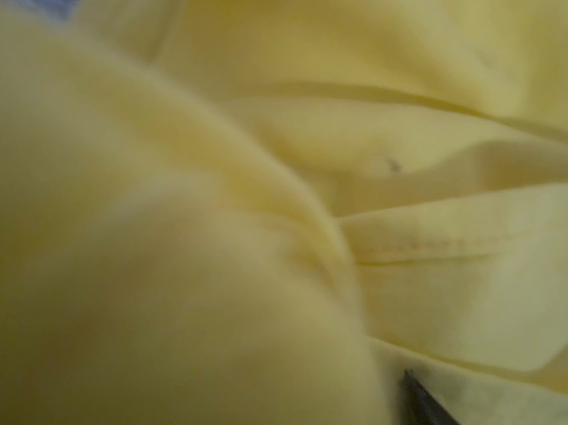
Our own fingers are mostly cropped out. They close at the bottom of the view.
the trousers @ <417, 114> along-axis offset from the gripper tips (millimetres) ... 31
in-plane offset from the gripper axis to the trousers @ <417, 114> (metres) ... right 0.037, up 0.079
